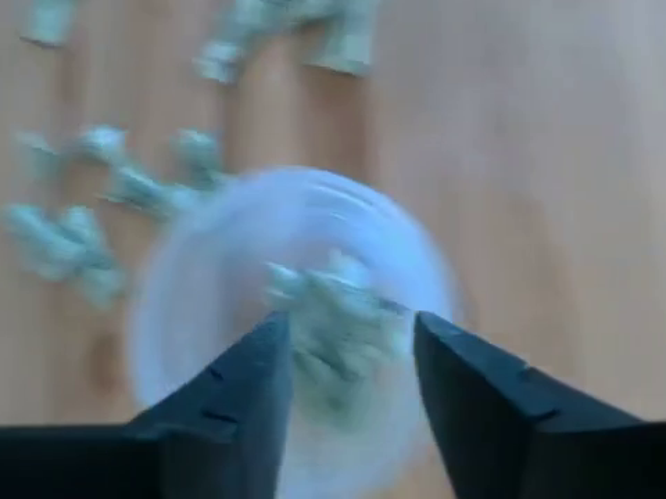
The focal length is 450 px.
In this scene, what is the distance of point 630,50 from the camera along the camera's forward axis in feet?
0.788

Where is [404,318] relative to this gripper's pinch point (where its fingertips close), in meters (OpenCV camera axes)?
(0.018, 0.004, 0.043)

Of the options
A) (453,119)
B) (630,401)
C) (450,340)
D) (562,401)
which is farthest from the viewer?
(453,119)

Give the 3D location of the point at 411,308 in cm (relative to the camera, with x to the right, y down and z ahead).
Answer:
(2.6, 2.0, 15.4)

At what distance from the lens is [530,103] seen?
0.240 metres

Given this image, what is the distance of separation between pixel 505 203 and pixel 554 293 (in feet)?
0.164

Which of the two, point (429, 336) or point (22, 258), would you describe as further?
point (22, 258)

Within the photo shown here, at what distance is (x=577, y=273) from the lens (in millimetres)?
223

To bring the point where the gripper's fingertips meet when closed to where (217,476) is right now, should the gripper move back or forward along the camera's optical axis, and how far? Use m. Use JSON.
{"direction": "back", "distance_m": 0.059}

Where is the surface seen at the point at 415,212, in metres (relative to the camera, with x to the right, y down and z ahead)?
(0.042, -0.019, 0.236)

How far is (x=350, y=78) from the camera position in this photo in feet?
0.833

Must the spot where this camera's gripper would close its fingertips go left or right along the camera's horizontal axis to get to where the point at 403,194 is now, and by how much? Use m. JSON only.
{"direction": "right", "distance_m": 0.030}

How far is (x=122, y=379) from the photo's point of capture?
0.772 ft

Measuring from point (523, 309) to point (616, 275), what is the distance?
1.85 inches

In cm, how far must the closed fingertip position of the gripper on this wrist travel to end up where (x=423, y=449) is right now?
13.5

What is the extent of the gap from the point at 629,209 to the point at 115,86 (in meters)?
0.293

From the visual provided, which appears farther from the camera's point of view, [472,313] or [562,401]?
[472,313]

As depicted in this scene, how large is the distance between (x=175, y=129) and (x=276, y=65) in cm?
7.0

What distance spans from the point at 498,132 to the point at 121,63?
0.227 meters

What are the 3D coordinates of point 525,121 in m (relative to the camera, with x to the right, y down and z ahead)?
(0.100, -0.067, 0.238)

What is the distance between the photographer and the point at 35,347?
9.60 inches

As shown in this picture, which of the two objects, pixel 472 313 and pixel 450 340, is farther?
pixel 472 313

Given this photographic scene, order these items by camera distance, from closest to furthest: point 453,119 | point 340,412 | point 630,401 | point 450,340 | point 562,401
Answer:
1. point 562,401
2. point 450,340
3. point 340,412
4. point 630,401
5. point 453,119

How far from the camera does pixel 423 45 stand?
25.3 cm

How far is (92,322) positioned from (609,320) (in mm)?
266

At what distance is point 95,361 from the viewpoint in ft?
0.784

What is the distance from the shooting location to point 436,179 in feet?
0.782
